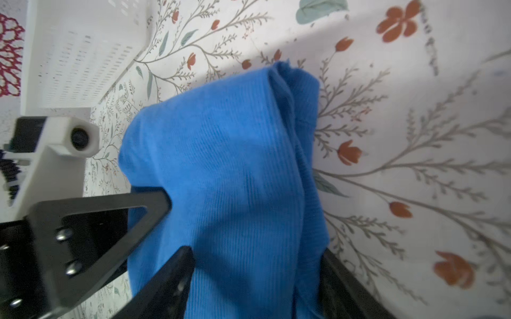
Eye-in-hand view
**What move in the plane at right angles to the fingers makes the tool tip face the blue cloth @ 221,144 head-on?**
0.017 m to the left / 0.048 m up

**what is distance of the blue cloth to the camera**
Approx. 0.100 m

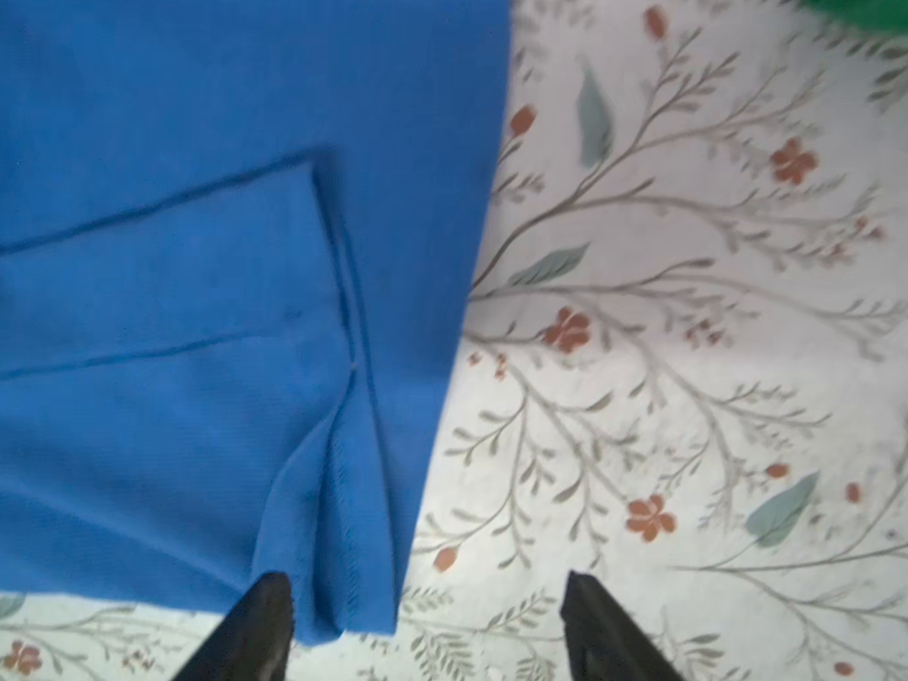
**What move in the plane at right angles to the fingers makes the tool tip face the blue cloth @ 144,176 head-on?**
0.092 m to the left / 0.069 m up

**what is distance of the green cloth @ 881,2 to the camera**
Approx. 0.123 m

